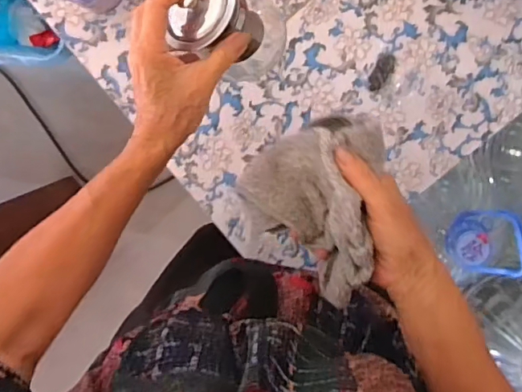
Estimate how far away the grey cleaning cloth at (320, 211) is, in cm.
40.6
